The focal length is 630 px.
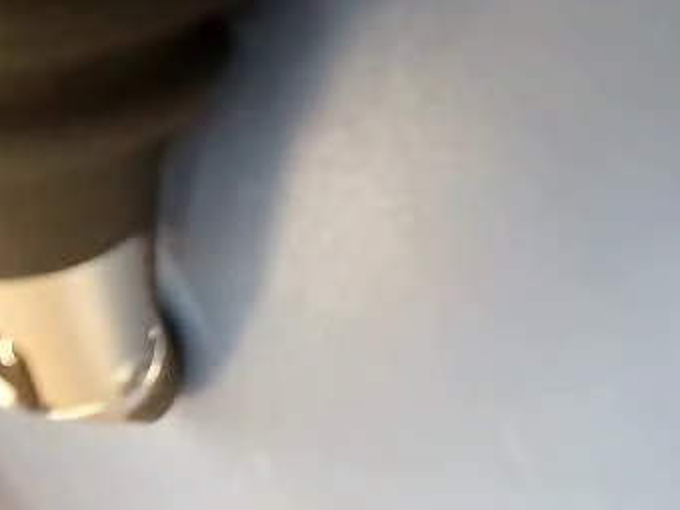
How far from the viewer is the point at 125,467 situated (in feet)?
0.39

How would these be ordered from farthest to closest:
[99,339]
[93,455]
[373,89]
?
[93,455], [99,339], [373,89]

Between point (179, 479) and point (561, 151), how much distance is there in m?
0.09

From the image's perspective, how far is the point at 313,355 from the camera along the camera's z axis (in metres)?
0.08

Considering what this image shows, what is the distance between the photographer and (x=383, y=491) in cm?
8.3

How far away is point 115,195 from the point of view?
7.5 centimetres

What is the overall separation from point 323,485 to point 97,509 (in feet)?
0.23

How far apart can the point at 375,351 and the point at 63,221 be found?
1.55 inches

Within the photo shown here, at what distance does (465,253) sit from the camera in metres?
0.06

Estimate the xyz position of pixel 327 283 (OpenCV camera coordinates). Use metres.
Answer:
(-0.002, 0.003, 0.074)

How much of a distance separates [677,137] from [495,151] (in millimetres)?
14

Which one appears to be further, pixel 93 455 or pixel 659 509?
pixel 93 455

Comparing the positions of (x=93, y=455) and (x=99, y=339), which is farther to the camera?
(x=93, y=455)

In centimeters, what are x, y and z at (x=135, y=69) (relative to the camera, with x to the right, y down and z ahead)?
(-2.1, -1.9, 6.3)

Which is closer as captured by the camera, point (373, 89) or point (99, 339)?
point (373, 89)

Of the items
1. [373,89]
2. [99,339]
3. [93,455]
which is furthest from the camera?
[93,455]

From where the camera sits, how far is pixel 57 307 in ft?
0.26

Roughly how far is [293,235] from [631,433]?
0.132 ft

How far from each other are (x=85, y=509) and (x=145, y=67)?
0.11m

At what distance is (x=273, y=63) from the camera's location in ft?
0.22

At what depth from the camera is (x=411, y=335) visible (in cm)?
7.0

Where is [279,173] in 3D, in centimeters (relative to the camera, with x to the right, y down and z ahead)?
(-0.7, -0.9, 7.1)

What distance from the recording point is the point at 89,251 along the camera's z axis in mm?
78
